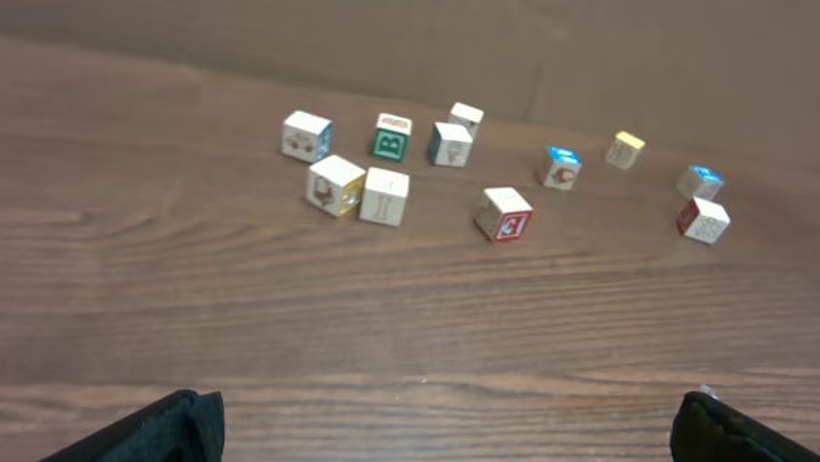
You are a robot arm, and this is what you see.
open gripper how much for the pale hammer-printed wooden cube at pixel <335, 175>?
(A) 2.1 centimetres (B) 4.2 centimetres (C) 8.3 centimetres (D) 1.0 centimetres
Answer: B
Find the true width of the hammer-print cube at pixel <306, 127>.
(A) 5.7 centimetres (B) 2.5 centimetres (C) 1.7 centimetres (D) 3.8 centimetres
Answer: D
Based on this photo, what's the distance between the hammer-print cube at pixel <306, 127> and the pale hammer-printed wooden cube at pixel <335, 175>?
(A) 6.8 centimetres (B) 12.6 centimetres
Answer: A
Tell me the distance from the viewpoint to the hammer-print cube at pixel <306, 127>.
(A) 60.2 centimetres (B) 36.8 centimetres
Answer: B
Work out how far the pale hammer-printed wooden cube at pixel <335, 175> is from the camera's viewpoint.
(A) 62.2 centimetres (B) 9.1 centimetres (C) 17.3 centimetres (D) 32.8 centimetres
Answer: D
